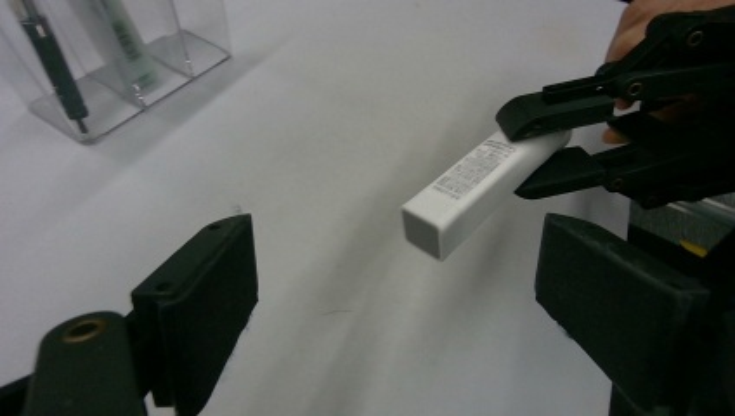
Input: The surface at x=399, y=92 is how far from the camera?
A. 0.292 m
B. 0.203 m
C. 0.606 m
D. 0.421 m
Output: A
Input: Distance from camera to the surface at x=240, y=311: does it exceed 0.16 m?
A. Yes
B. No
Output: B
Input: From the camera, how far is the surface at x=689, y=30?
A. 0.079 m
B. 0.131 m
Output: B
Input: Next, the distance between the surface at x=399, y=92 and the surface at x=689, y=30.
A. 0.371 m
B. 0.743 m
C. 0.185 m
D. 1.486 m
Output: C
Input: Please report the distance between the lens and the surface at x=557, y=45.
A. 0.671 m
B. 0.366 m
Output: B
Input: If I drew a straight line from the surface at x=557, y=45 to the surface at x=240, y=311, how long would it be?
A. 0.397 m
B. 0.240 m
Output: A
